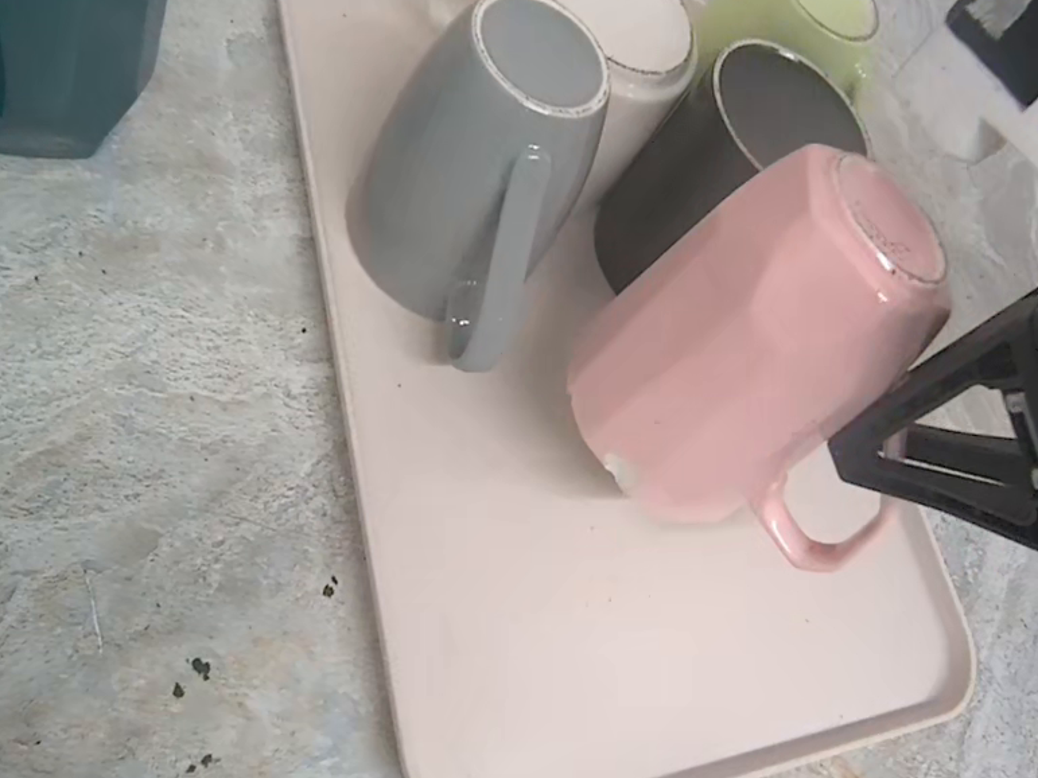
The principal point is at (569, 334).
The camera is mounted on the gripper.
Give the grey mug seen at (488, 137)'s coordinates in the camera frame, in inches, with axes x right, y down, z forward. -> (-0.5, -3.1, 11.7)
